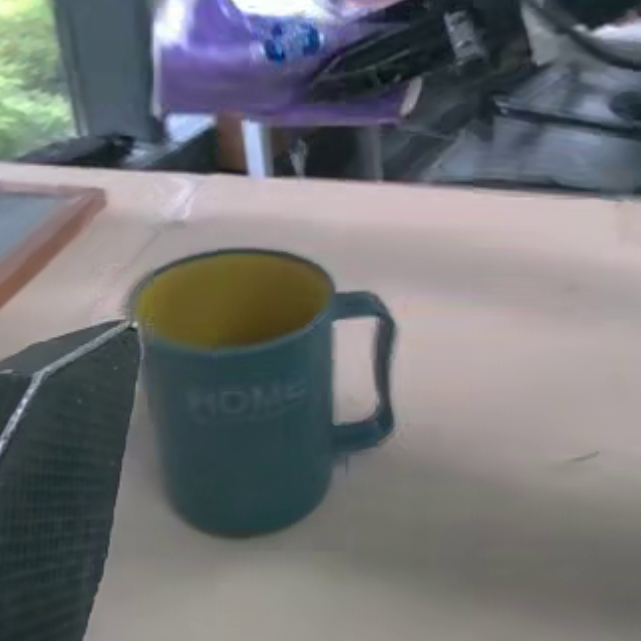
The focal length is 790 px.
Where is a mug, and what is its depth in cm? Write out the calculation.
Pixel: (240, 450)
Opposite edges: (249, 251), (299, 518)
Size in the image = sqrt((299 - 249)^2 + (518 - 251)^2) = 272 px
Actual size ≈ 11.7 cm
Depth = focal length * actual size / size in the image = 790 * 11.7 / 272 = 34.0 cm
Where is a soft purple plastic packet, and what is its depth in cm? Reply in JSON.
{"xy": [222, 56], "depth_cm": 38.5}
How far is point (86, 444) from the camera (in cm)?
8.1
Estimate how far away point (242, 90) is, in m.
0.391
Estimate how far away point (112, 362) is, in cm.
9.2
